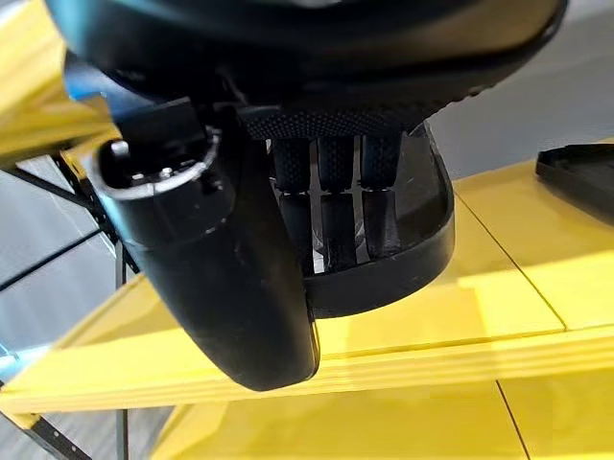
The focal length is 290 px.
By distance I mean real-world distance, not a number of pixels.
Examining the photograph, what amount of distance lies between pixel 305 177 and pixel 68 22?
0.299ft

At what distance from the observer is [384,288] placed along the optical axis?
9.4 centimetres

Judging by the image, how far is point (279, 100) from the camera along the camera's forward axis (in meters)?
0.056

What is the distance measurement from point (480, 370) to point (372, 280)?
0.765 ft

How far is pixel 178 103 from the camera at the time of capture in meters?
0.050

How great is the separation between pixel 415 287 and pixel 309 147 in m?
0.073

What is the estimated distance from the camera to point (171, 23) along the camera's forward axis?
0.139ft

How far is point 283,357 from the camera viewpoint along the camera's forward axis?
7.7cm

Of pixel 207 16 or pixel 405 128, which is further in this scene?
pixel 405 128

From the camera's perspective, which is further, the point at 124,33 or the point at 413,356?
the point at 413,356

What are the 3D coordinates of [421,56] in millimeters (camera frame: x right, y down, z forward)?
(20, -32, 51)

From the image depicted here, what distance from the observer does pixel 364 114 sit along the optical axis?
2.46 inches

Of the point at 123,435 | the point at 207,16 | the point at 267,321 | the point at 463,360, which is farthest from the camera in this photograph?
the point at 123,435

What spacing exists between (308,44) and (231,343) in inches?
2.51

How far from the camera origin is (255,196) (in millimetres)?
62

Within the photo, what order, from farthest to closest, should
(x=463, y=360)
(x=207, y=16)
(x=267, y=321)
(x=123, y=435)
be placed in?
(x=123, y=435), (x=463, y=360), (x=267, y=321), (x=207, y=16)

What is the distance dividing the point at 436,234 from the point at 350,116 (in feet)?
0.189

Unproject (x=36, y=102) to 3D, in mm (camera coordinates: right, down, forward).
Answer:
(-234, -117, 250)

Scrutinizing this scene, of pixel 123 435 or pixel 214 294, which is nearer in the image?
pixel 214 294

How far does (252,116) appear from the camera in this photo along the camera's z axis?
0.192ft

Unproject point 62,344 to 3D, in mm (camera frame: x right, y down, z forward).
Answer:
(-468, 207, 554)

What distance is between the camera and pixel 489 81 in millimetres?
58
